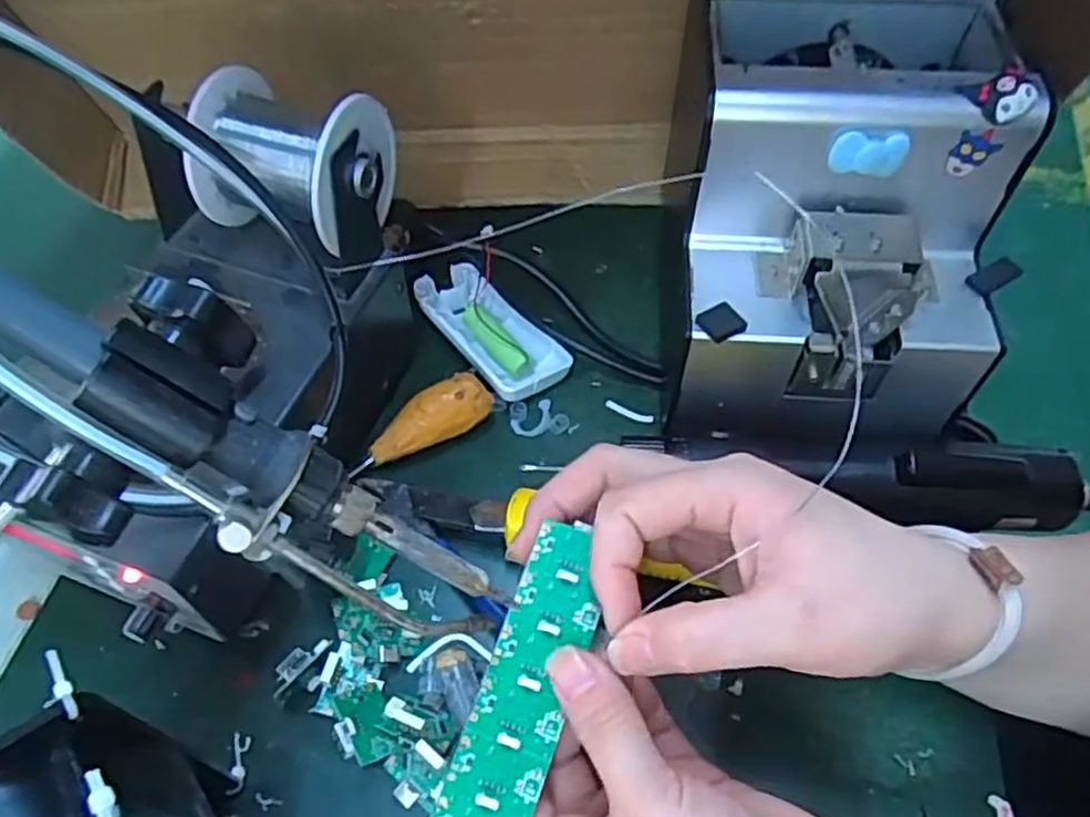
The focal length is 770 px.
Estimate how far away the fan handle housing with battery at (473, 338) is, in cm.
41.1
